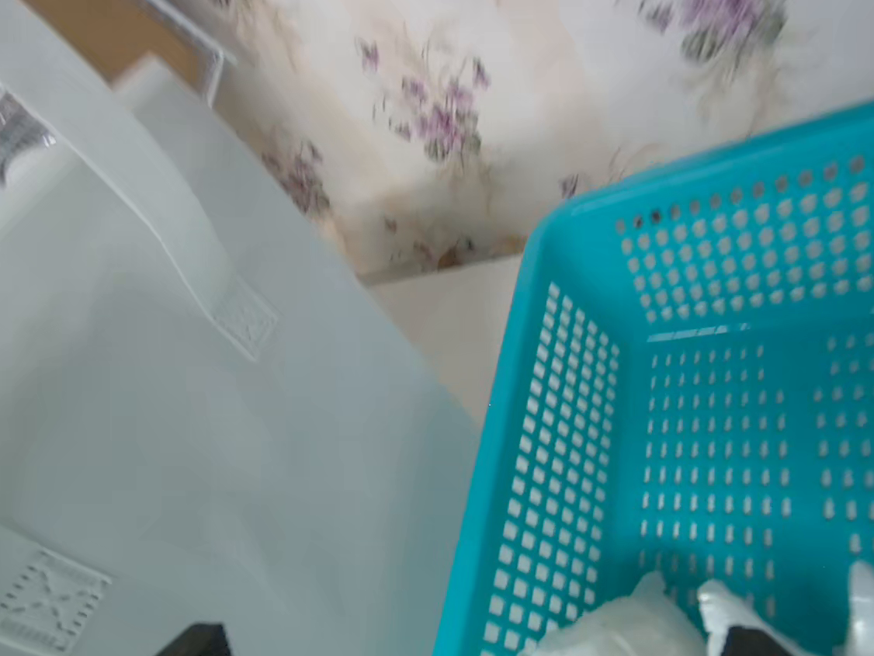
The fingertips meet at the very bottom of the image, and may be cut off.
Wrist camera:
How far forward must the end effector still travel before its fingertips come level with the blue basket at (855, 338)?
20.7 centimetres
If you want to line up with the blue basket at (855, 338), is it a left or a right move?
right
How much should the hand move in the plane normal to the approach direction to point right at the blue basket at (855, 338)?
21.8 centimetres to the right, 3.5 centimetres down
